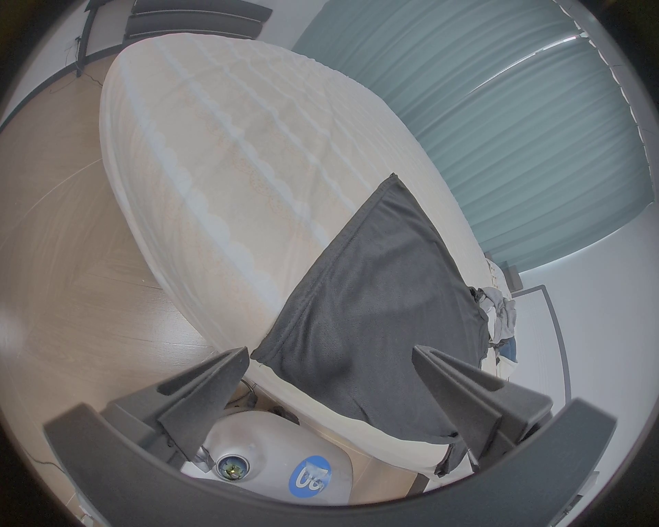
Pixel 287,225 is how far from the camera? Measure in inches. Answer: 6.2 in
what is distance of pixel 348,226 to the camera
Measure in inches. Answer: 7.9 in
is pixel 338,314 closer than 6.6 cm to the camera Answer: no
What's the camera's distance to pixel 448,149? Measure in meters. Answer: 1.150 m
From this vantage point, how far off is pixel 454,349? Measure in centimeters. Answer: 28.6 cm
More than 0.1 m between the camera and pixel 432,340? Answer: yes
